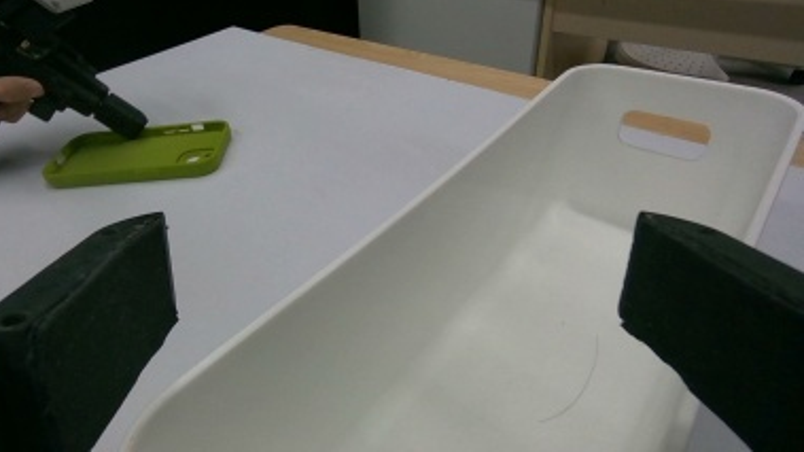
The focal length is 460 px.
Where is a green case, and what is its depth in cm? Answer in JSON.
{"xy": [177, 149], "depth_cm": 40.9}
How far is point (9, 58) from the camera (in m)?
0.360
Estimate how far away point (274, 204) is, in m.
0.333
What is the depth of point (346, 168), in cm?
36.3
